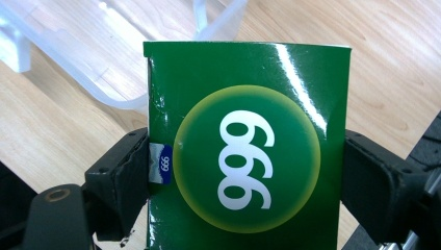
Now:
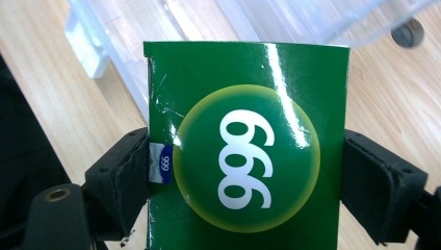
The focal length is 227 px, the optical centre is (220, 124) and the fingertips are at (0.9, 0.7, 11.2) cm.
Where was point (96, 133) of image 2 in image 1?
[52, 138]
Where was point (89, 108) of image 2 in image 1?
[37, 114]
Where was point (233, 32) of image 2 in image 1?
out of view
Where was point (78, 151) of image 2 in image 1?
[40, 163]
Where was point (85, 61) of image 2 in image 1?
[5, 57]
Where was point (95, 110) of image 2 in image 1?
[44, 114]
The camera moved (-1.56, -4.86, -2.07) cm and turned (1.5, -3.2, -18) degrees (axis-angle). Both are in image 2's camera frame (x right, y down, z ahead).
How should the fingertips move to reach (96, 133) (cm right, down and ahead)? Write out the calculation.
Match in image 1: (52, 138)
Lens distortion: small
With the camera's turn undone = (52, 138) rotated by (-1.5, 3.2, 18) degrees = (74, 95)
Disparity in y = 95 - 133 = -38 px
Pixels from centre = 95 - 124 = -29 px
Depth = (focal length × move down - pixels from centre × move ahead) / disparity = (227 × (-4.86) - (-29) × (-2.07)) / (-38) = (-1103.22 - 60.03) / (-38) = -1163.25 / (-38) = 30.6 cm
Right of the camera = (x - centre x) × depth / focal length = (96 - 220) × 30.6 / 227 = -16.7 cm
Down from the camera = (y - centre y) × depth / focal length = (133 - 124) × 30.6 / 227 = 1.2 cm
Offset = (right, down, depth) - fingertips = (-16.7, 1.2, 30.6) - (0.9, 0.7, 11.2) = (-17.6, 0.5, 19.4) cm
Would closing now pinch that exact spot? no
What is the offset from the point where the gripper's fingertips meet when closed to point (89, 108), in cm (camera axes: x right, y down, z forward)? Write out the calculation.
Match in image 1: (37, 114)
Lens distortion: small
With the camera's turn undone = (37, 114) rotated by (-1.5, 3.2, 18) degrees = (68, 69)
Disparity in y = 69 - 108 = -39 px
Pixels from centre = 69 - 124 = -55 px
Depth = (focal length × move down - pixels from centre × move ahead) / disparity = (227 × (-4.86) - (-55) × (-2.07)) / (-39) = (-1103.22 - 113.85) / (-39) = -1217.07 / (-39) = 31.2 cm
Right of the camera = (x - centre x) × depth / focal length = (89 - 220) × 31.2 / 227 = -18.0 cm
Down from the camera = (y - centre y) × depth / focal length = (108 - 124) × 31.2 / 227 = -2.2 cm
Offset = (right, down, depth) - fingertips = (-18.0, -2.2, 31.2) - (0.9, 0.7, 11.2) = (-18.9, -2.9, 20.0) cm
Would closing now pinch that exact spot? no
